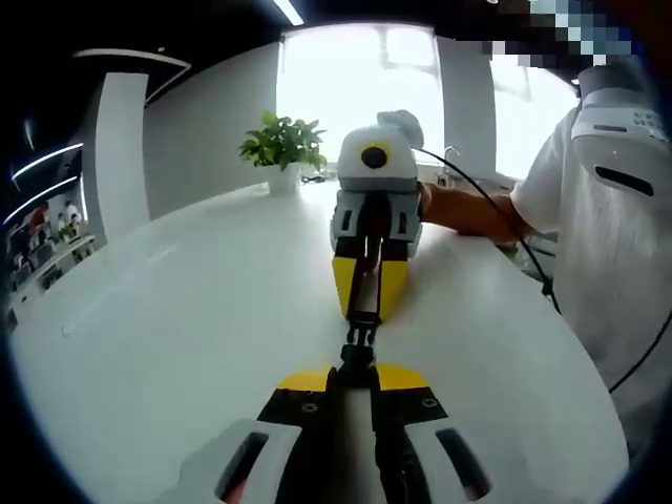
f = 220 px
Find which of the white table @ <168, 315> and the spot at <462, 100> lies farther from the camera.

the spot at <462, 100>

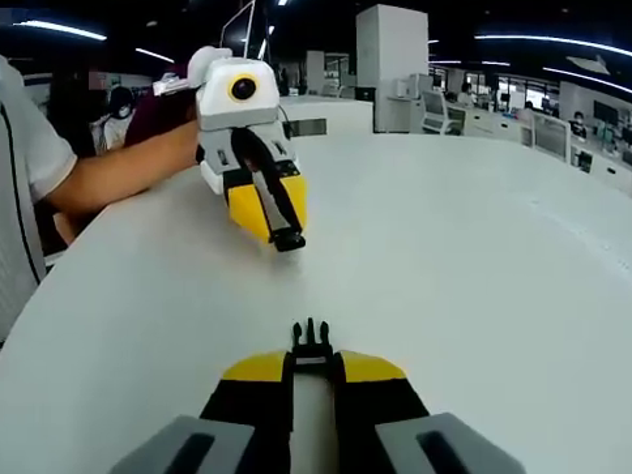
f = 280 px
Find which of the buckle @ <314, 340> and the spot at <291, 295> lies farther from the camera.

the spot at <291, 295>

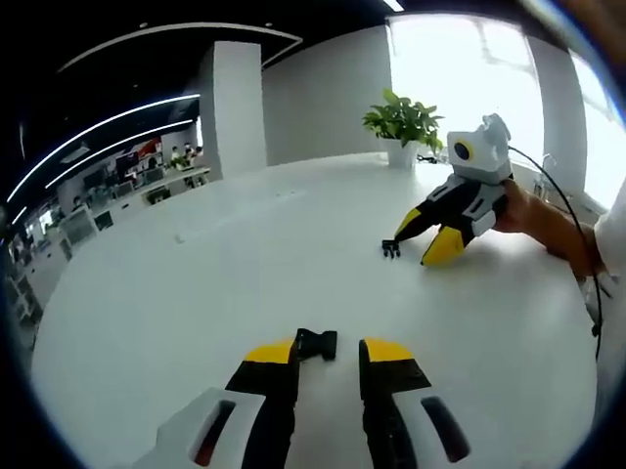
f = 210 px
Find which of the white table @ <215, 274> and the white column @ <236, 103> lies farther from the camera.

the white column

